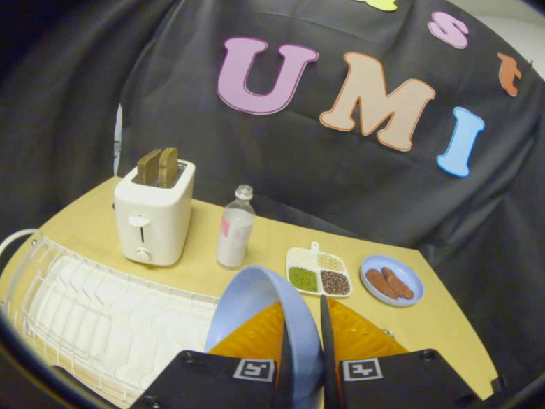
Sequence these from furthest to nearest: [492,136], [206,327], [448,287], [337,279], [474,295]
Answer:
[448,287]
[474,295]
[492,136]
[337,279]
[206,327]

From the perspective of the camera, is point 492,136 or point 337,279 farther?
point 492,136

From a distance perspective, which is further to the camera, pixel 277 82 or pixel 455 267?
pixel 455 267

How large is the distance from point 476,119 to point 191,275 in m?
1.126

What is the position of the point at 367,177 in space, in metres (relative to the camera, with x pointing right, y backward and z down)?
(0.338, -0.771, -0.116)

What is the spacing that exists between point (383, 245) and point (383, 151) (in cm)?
38.9

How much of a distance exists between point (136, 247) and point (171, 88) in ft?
2.248

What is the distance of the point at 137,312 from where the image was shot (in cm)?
29.3

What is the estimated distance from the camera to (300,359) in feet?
0.258

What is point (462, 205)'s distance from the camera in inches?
27.67

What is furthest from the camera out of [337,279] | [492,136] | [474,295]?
[474,295]

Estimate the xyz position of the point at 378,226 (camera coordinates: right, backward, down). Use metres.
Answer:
(0.412, -0.827, 0.098)

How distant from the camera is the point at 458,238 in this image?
2.378ft

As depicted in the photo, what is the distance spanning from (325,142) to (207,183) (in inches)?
18.99

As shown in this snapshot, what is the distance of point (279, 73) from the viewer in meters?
0.664

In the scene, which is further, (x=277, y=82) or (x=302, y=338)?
(x=277, y=82)

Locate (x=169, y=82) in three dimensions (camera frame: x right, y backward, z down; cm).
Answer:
(-42.3, -69.7, -53.0)

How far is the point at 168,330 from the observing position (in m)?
0.283

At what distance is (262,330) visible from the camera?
0.102 meters

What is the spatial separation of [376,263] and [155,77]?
110.0 cm

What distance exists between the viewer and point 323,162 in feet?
2.558

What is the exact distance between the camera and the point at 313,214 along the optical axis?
2.866 feet

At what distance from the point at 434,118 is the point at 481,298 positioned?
91.9cm
